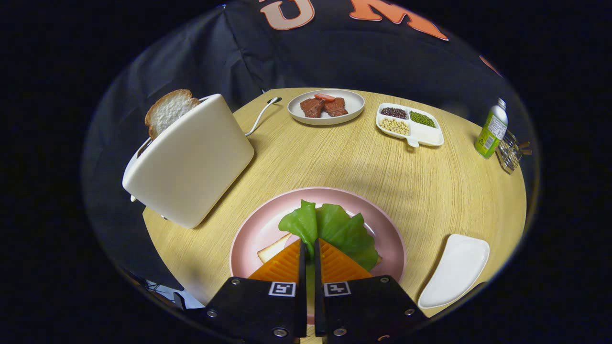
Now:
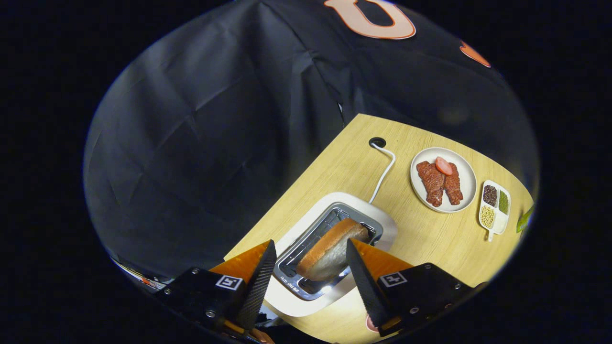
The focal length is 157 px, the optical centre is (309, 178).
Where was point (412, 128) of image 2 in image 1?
[310, 88]
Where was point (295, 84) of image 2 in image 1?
[224, 75]
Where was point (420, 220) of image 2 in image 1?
[297, 136]
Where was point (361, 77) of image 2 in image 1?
[279, 63]
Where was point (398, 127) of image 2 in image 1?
[297, 90]
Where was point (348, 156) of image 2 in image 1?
[247, 113]
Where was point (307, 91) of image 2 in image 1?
[234, 80]
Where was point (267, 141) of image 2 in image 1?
hidden
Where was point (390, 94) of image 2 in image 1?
[301, 71]
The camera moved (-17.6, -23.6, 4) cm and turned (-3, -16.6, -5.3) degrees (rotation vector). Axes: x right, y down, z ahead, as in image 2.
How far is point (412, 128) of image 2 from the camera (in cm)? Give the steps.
In image 1: (310, 88)
Lens distortion: too large to triangulate
Depth by eye ≈ 45.7 cm
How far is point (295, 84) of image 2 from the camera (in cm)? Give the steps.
In image 1: (224, 75)
Lens distortion: too large to triangulate
Depth by eye ≈ 69.3 cm
